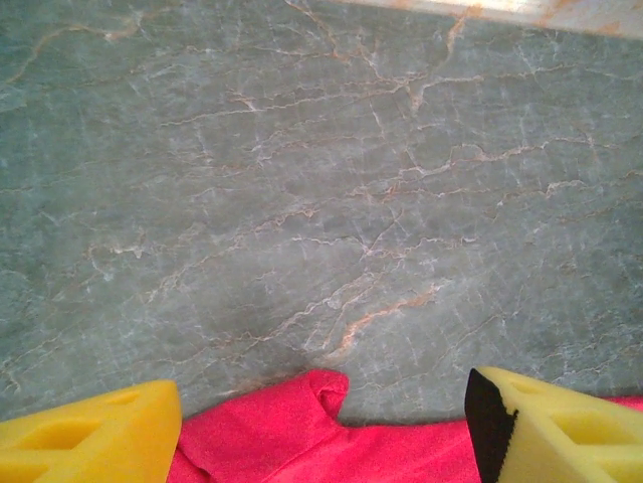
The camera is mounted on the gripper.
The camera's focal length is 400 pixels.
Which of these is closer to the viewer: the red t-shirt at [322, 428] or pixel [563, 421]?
Pixel [563, 421].
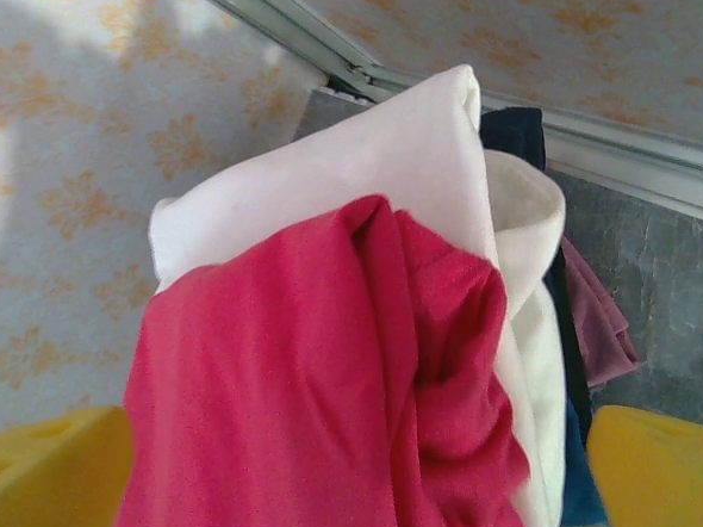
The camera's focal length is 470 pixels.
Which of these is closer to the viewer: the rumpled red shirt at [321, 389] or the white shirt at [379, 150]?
The rumpled red shirt.
